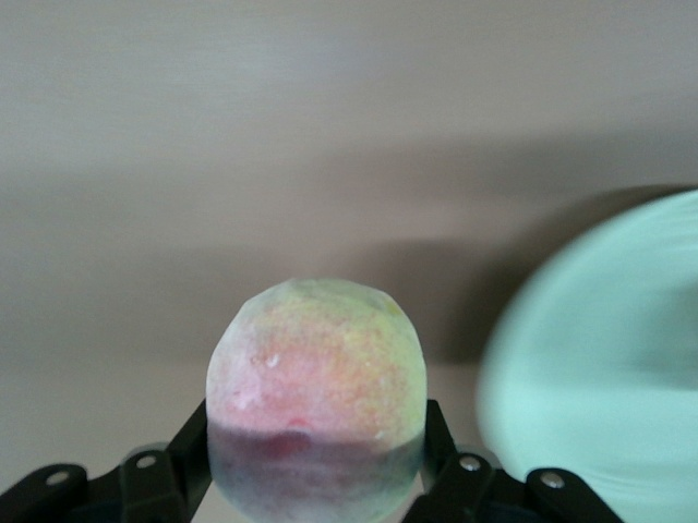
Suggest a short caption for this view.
Gripper at a blushing fruit beside a turquoise dish
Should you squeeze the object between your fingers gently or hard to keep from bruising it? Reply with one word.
Gently
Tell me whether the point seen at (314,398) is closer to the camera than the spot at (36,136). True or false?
true
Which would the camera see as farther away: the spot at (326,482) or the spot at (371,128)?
the spot at (371,128)
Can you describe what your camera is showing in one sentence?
A rounded pink, yellow and green fruit, possibly a mango or peach, sits between two black gripper fingers, with a round pale turquoise dish to the right on a plain light surface.
